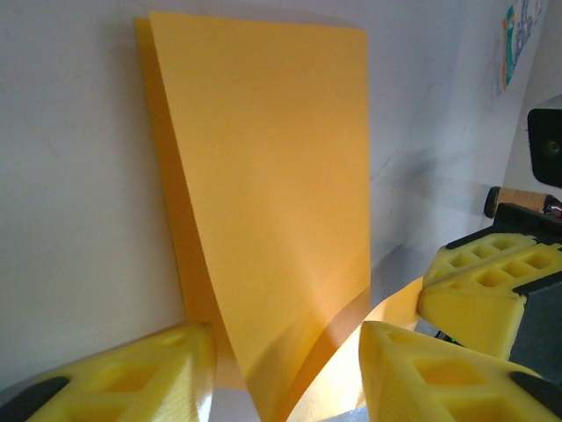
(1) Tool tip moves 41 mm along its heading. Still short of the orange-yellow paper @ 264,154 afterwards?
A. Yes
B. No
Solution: B
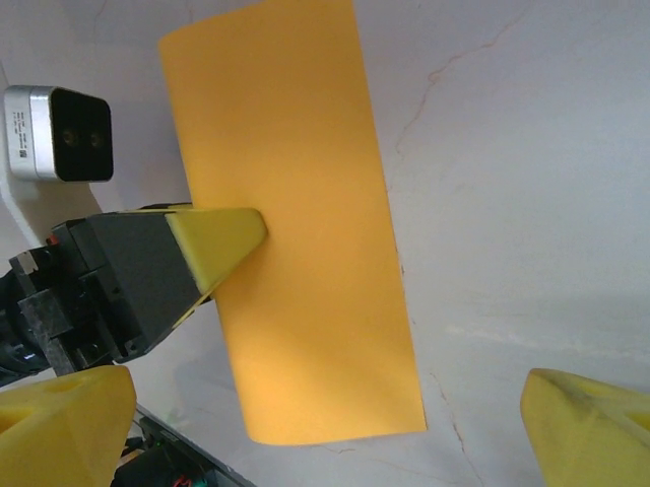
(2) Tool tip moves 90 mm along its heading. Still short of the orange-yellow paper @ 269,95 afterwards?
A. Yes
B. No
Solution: A
